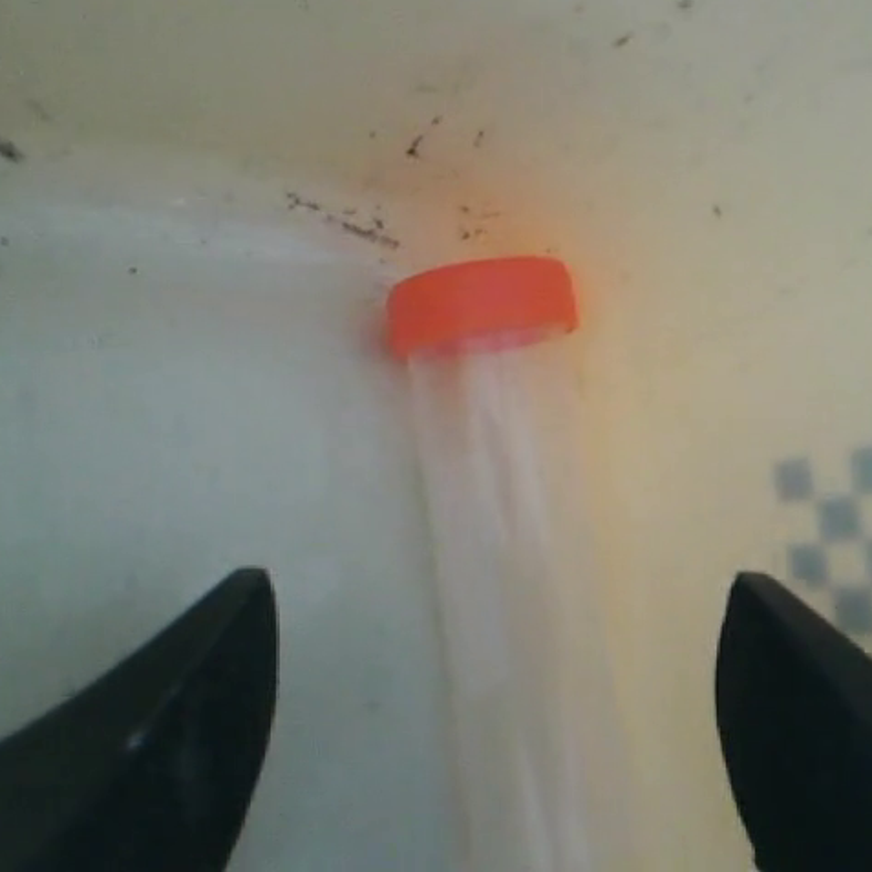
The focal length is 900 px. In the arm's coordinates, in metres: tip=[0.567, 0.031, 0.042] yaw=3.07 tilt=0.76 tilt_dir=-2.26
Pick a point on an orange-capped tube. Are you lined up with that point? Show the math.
Orange-capped tube: pixel (543, 785)
Spot straight below the gripper: (388, 634)
Gap right in the image ≈ 0.029 m
Gap up in the image ≈ -0.026 m
Image right, in the arm's axes = (cos(yaw), sin(yaw)) = (cos(3.07), sin(3.07)) = (-0.997, 0.072)
Image up, in the arm's axes = (-sin(yaw), cos(yaw)) = (-0.072, -0.997)
Move = gap right × image right + gap up × image up = 0.029 × (-0.997, 0.072) + (-0.026) × (-0.072, -0.997) = (-0.027, 0.028) m
Target = tip + move = (0.567, 0.031) + (-0.027, 0.028) = (0.540, 0.059) m
Distance to move = √((-0.027)² + 0.028²) = 0.039 m
Lined up (within 0.02 m)? 0.039 ≥ 0.02, so no
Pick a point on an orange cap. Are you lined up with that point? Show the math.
Orange cap: pixel (490, 304)
Spot straight below the gripper: (388, 634)
Gap right in the image ≈ 0.007 m
Gap up in the image ≈ 0.056 m
Image right, in the arm's axes = (cos(yaw), sin(yaw)) = (cos(3.07), sin(3.07)) = (-0.997, 0.072)
Image up, in the arm's axes = (-sin(yaw), cos(yaw)) = (-0.072, -0.997)
Move = gap right × image right + gap up × image up = 0.007 × (-0.997, 0.072) + 0.056 × (-0.072, -0.997) = (-0.011, -0.055) m
Target = tip + move = (0.567, 0.031) + (-0.011, -0.055) = (0.556, -0.024) m
Distance to move = √((-0.011)² + (-0.055)²) = 0.056 m
Lined up (within 0.02 m)? 0.056 ≥ 0.02, so no
